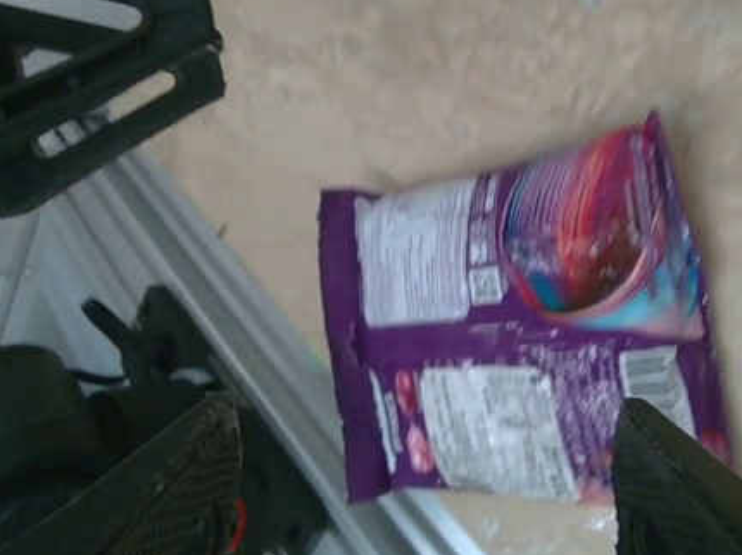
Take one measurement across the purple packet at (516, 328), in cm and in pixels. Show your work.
True span ~ 11.7 cm
Endpoints: (491, 173), (544, 498)
Apparent span = sqrt((544 - 491)**2 + (498 - 173)**2) = 329 px
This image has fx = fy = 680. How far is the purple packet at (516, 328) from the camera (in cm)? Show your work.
Depth = focal length * true span / apparent span = 680 * 11.7 / 329 = 24.2 cm
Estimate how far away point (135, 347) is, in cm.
42.9
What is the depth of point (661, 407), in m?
0.21
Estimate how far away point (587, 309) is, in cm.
22.1
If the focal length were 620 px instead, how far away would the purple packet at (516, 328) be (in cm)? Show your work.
Depth = focal length * true span / apparent span = 620 * 11.7 / 329 = 22.0 cm
